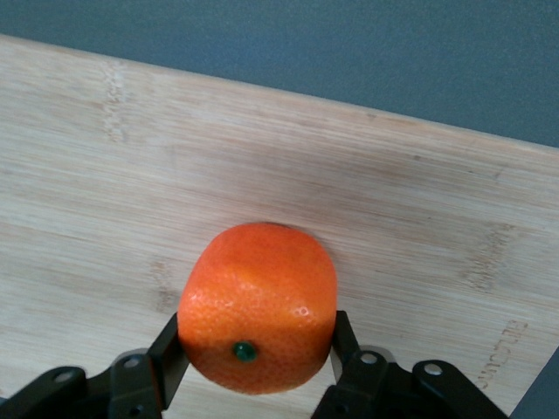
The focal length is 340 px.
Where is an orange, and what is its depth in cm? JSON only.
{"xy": [257, 312], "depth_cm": 11.9}
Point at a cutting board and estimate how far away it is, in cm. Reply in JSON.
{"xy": [131, 161], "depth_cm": 15.7}
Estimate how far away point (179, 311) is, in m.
0.132
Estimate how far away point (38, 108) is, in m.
0.152
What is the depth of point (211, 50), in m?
0.147
